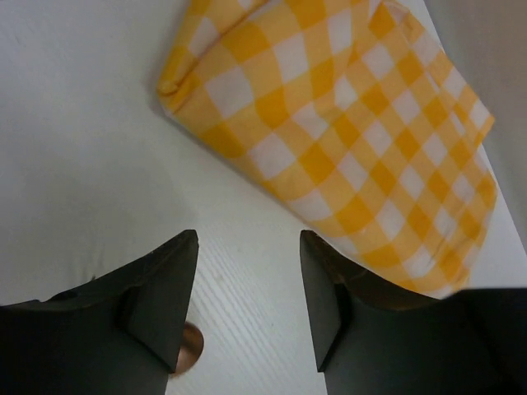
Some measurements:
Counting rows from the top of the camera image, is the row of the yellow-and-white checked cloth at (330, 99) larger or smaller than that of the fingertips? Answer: smaller
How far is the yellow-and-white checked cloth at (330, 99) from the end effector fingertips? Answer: 15.5 cm
